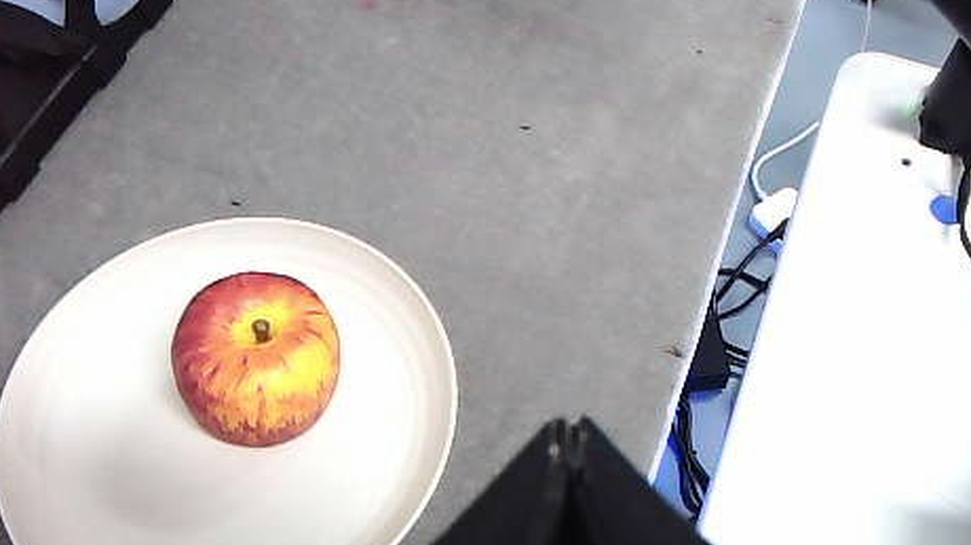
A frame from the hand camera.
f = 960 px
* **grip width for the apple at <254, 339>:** 7.2cm.
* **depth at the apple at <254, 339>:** 42.7cm.
